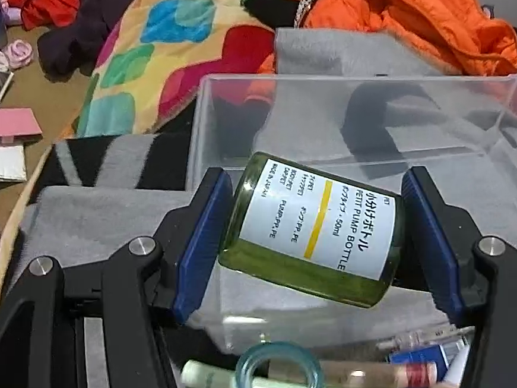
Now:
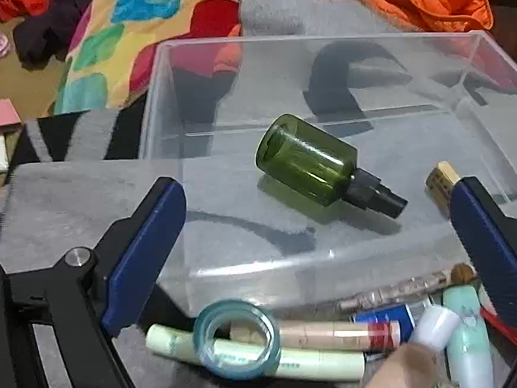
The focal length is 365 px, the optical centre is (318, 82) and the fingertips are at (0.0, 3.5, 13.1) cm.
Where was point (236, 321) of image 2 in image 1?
[276, 361]
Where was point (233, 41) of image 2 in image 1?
[275, 78]
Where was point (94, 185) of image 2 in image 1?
[129, 214]
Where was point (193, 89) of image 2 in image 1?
[232, 122]
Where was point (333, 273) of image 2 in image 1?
[371, 314]
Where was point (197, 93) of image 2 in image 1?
[235, 125]
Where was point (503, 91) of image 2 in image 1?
out of view
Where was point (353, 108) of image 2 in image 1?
[390, 148]
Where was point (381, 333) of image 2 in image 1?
[419, 373]
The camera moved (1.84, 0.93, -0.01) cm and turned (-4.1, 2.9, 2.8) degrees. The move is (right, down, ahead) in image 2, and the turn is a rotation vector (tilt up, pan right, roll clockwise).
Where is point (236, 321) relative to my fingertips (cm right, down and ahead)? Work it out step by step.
Match in image 1: (276, 361)
Lens distortion: too large to triangulate
Estimated depth ≈ 14.9 cm
Right of the camera ≈ -4.1 cm
Down from the camera ≈ 11.8 cm
Offset = (right, down, depth) - fingertips = (-4.1, 11.8, 14.9) - (0.0, 3.5, 13.1) = (-4.1, 8.3, 1.8) cm
Between the fingers? no
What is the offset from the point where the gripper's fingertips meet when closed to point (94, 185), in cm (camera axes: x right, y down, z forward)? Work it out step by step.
Match in image 1: (129, 214)
Lens distortion: too large to triangulate
Estimated depth ≈ 20.5 cm
Right of the camera ≈ -15.1 cm
Down from the camera ≈ 6.9 cm
Offset = (right, down, depth) - fingertips = (-15.1, 6.9, 20.5) - (0.0, 3.5, 13.1) = (-15.1, 3.4, 7.4) cm
Between the fingers? no
